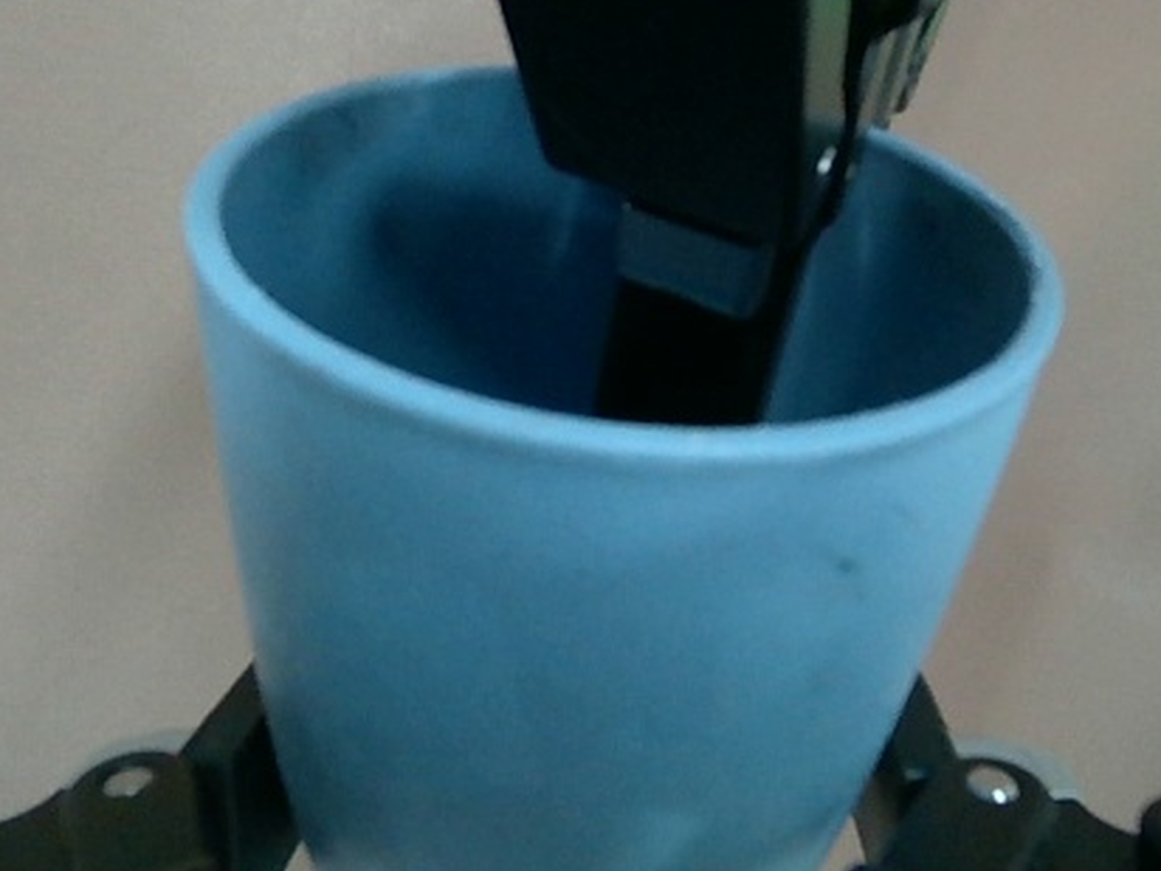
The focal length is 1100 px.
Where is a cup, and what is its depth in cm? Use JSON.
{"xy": [587, 663], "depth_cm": 7.5}
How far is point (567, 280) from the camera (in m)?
0.130
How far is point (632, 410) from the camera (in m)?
0.130
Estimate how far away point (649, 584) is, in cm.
7.1
